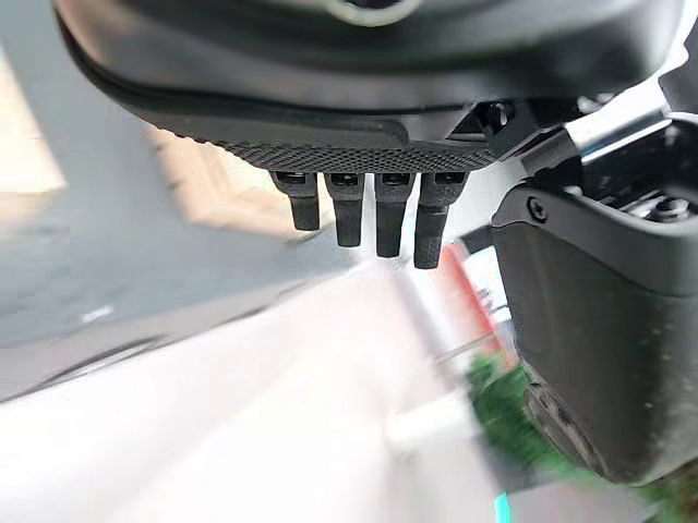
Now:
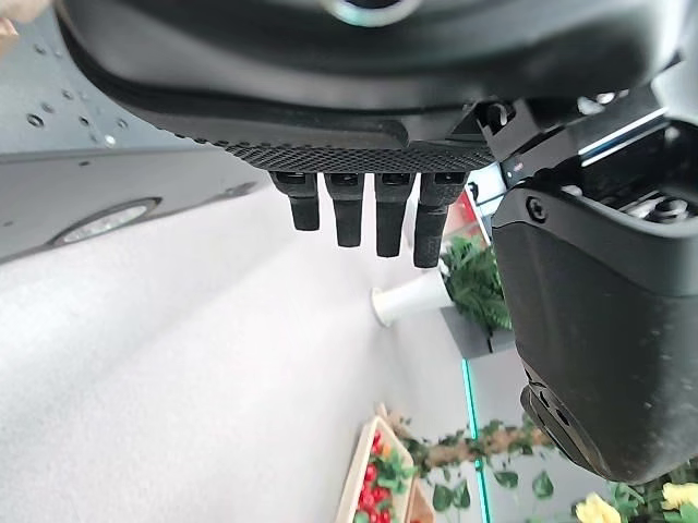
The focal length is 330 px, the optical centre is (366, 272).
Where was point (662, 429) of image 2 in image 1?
on the gripper
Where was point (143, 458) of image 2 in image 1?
out of view
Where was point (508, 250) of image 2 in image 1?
on the gripper
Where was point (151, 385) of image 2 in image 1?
out of view
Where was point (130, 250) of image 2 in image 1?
[133, 378]
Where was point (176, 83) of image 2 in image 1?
on the gripper
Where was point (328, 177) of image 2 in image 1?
on the gripper
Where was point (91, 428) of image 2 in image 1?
out of view
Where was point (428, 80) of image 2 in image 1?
on the gripper
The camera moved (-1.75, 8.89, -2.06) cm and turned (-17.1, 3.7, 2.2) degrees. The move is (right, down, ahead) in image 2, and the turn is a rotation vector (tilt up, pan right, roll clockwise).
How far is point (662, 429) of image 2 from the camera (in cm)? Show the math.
Same point in image 1: it moves with the camera, so can't triangulate
Depth ≈ 6.2 cm
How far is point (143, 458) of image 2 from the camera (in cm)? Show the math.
Same point in image 1: out of view, so can't triangulate
Depth ≈ 63.4 cm
